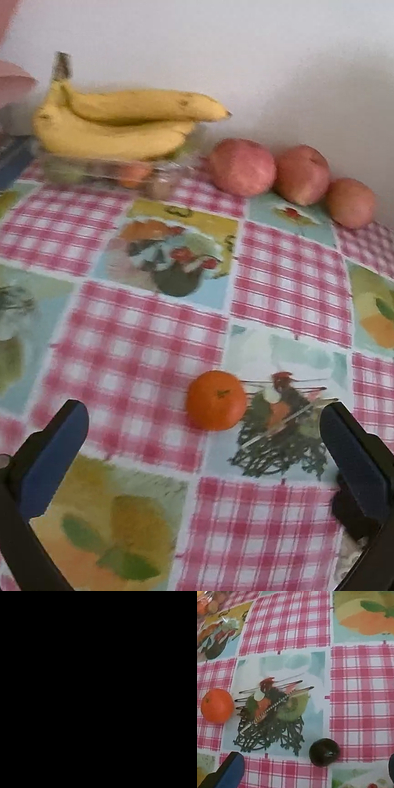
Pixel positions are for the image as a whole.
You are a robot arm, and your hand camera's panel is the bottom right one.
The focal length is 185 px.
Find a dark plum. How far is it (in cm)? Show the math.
Location: (324, 752)
Endpoints: (310, 760), (337, 744)
Size in pixels = √((337 − 310)² + (760 − 744)²) = 31 px
Physical size ≈ 2.6 cm
Distance from the camera = focal length × physical size / size in pixels = 185 × 2.6 / 31 = 15.5 cm
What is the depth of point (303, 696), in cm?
18.4
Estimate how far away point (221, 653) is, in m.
0.23
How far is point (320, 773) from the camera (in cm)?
15.6
